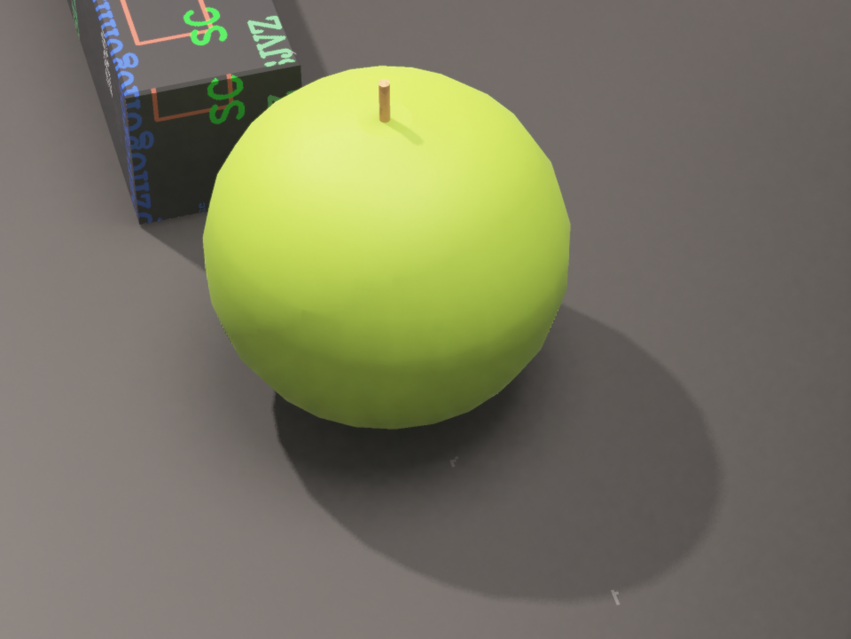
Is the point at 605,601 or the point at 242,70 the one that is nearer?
the point at 605,601

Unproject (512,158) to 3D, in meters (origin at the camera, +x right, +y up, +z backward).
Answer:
(0.019, 0.035, -0.583)

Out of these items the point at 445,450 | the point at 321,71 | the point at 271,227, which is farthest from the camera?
the point at 321,71

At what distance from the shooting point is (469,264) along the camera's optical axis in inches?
22.40

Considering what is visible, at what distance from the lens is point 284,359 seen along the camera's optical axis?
0.582m

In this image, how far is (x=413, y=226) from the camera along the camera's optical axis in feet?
1.856

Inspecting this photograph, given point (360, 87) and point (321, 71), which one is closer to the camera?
point (360, 87)

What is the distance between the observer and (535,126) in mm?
695

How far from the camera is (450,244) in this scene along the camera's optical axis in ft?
1.862

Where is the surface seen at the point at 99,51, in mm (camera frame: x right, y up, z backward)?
(-83, 68, -675)

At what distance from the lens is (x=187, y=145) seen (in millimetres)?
654

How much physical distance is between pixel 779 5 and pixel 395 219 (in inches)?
8.08

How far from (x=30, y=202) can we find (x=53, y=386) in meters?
0.066

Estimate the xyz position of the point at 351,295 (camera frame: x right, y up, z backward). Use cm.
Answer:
(-1.6, 0.5, -56.7)

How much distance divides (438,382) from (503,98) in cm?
14.4

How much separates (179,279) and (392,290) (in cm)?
10.4

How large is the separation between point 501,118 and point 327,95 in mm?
39

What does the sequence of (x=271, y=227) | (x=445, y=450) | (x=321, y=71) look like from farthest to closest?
(x=321, y=71) → (x=445, y=450) → (x=271, y=227)

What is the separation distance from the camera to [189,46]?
0.651 metres

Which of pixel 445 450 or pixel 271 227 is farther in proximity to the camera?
pixel 445 450

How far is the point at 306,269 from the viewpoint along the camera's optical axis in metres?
0.569

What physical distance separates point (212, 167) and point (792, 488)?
6.57 inches

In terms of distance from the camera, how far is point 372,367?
57.5 cm
